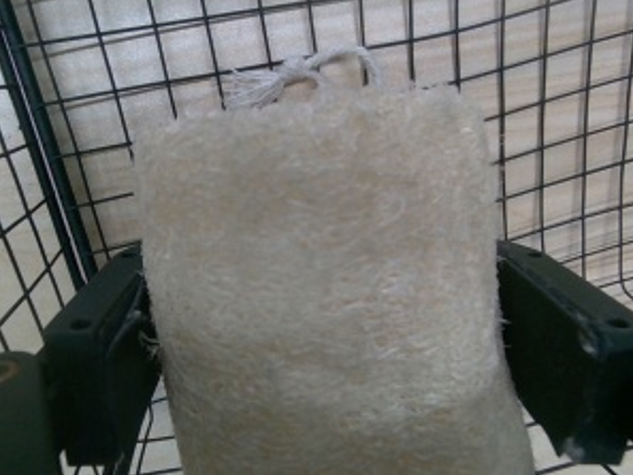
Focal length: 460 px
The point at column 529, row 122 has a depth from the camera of 13.8 cm.
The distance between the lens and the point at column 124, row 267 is 8.4 cm.
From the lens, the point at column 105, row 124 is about 11.5 cm away.
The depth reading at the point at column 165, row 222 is 6.7 cm.
